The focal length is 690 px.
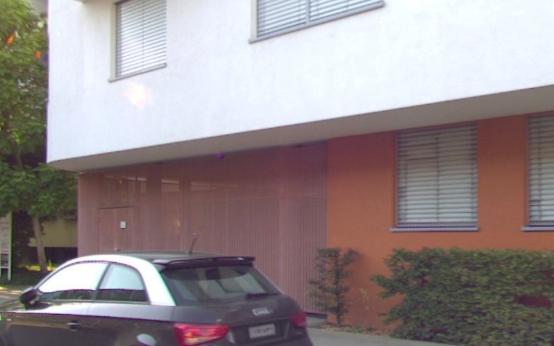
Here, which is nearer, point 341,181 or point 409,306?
point 409,306

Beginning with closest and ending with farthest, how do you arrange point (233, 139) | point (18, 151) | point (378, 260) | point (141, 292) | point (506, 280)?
point (141, 292)
point (506, 280)
point (378, 260)
point (233, 139)
point (18, 151)

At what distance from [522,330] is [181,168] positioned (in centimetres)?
862

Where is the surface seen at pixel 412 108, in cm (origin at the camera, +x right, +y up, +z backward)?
(181, 83, -908)

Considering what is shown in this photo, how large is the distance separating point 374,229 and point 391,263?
117 cm

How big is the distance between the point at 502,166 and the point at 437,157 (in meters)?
1.21

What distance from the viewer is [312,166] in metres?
12.3

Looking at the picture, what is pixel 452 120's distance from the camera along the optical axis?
994 cm

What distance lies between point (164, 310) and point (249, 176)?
7896 mm

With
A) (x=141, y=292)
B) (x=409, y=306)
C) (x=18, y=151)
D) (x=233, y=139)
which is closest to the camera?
(x=141, y=292)

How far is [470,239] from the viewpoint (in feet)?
32.1

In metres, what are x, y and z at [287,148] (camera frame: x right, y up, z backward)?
(0.21, 0.44, -12.91)

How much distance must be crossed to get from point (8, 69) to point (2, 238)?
16.6 ft

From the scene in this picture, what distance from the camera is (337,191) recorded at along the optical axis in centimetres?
1172

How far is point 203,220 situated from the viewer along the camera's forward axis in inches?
566

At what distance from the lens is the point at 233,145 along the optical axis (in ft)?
42.1

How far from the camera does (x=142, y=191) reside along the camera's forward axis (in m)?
16.1

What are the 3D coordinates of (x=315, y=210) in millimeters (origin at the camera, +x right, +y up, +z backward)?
(693, -640, -12140)

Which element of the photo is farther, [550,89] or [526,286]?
[526,286]

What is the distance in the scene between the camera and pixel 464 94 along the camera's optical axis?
8324 mm

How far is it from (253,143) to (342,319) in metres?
3.48

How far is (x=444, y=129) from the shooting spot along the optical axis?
10411mm

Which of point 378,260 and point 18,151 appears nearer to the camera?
point 378,260
